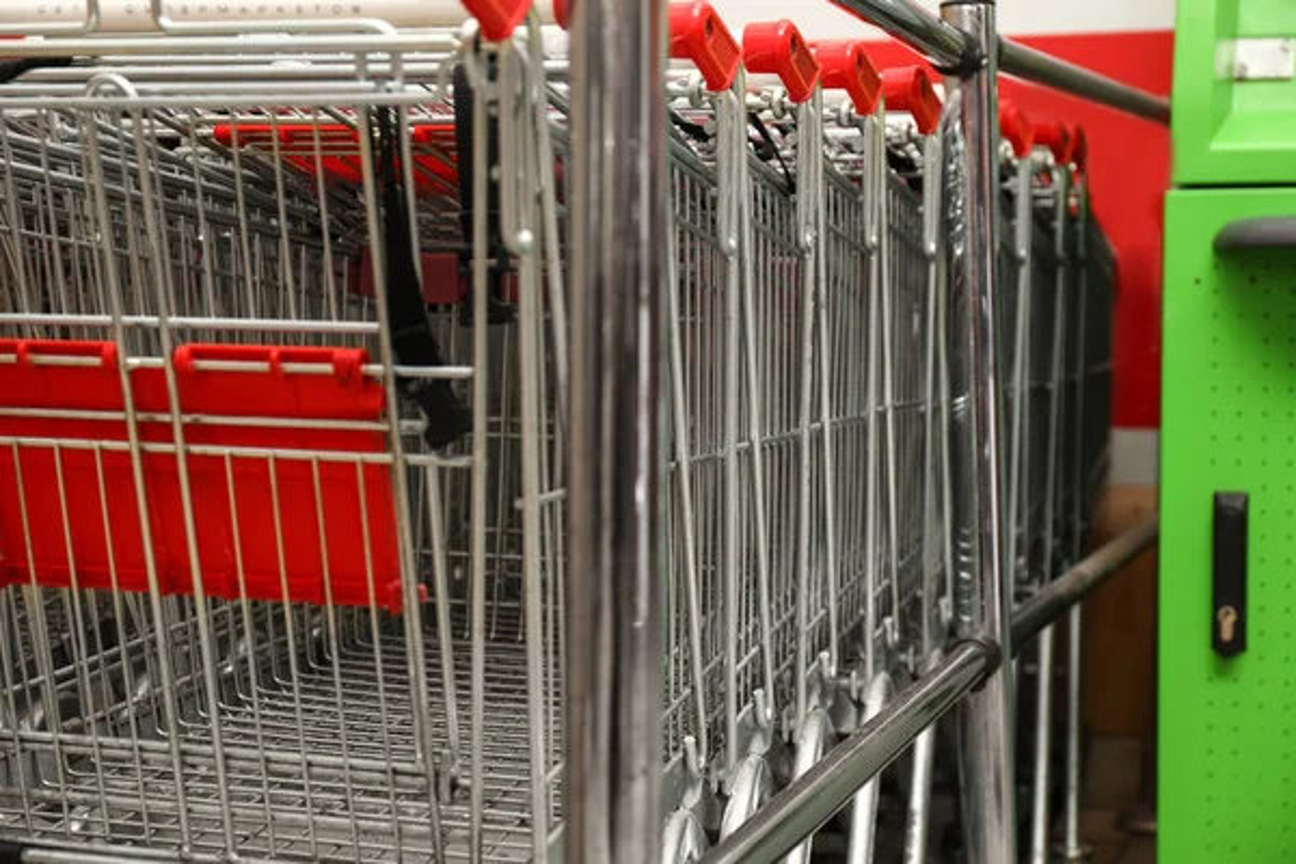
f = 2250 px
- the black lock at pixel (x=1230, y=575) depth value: 2020 millimetres
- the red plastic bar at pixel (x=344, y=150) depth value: 1674 millimetres
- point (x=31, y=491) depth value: 1511 millimetres
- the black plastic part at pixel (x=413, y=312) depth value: 1385 millimetres
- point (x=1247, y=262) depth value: 1998 millimetres
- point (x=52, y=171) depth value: 1694 millimetres
